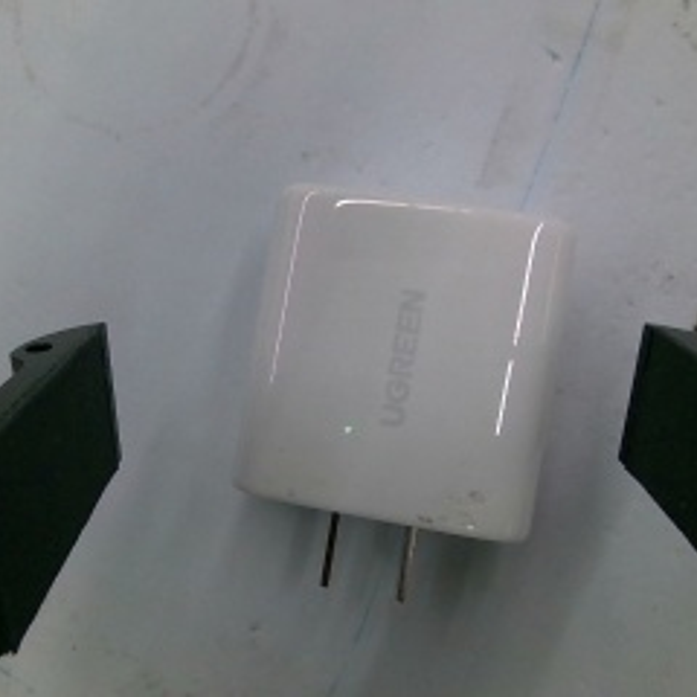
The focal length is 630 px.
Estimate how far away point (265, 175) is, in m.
0.13
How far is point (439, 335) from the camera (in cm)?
9.4
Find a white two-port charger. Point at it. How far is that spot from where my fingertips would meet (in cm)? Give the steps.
Where the fingertips would meet: at (367, 390), depth ≈ 11.4 cm
White two-port charger: at (413, 294), depth ≈ 9.5 cm
Forward = object depth - fingertip depth = 9.5 - 11.4 = -1.9 cm
Right of the fingertips ≈ 0.5 cm
Down from the fingertips ≈ -1.6 cm
Straight-line distance = sqrt(forward^2 + right^2 + down^2) = sqrt((-1.9)^2 + 0.5^2 + (-1.6)^2) = 2.5 cm
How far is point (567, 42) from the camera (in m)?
0.12
